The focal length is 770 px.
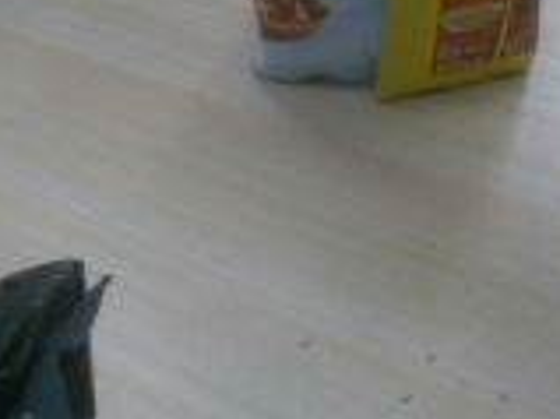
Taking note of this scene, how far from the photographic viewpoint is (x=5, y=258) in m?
0.187

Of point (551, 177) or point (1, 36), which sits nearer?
point (551, 177)

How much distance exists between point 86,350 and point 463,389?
3.49 inches

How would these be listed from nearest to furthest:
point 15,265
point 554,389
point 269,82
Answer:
1. point 554,389
2. point 15,265
3. point 269,82

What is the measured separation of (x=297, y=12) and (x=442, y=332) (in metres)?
0.085

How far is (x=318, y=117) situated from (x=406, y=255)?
0.052m

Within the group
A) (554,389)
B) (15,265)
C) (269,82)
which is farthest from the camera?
(269,82)

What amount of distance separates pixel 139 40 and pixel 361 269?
0.375ft

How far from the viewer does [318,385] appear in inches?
6.09

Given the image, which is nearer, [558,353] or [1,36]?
[558,353]

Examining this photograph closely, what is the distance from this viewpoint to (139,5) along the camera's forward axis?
0.256 meters

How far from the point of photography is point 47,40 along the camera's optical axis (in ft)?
0.814

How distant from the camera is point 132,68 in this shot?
23.3 cm

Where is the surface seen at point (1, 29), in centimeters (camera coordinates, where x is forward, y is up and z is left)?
(25.5, 5.9, 9.2)

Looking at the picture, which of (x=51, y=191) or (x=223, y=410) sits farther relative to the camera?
(x=51, y=191)

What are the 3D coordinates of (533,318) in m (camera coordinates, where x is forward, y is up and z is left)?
(0.160, -0.023, -0.054)

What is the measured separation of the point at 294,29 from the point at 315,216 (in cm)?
4.8

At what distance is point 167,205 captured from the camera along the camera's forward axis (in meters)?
0.193

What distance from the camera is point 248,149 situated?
0.669ft

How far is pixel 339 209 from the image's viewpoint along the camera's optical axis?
187 millimetres

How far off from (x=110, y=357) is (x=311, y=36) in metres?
0.093

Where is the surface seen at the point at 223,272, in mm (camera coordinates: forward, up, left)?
(177, -15, 13)

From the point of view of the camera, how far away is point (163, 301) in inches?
6.83
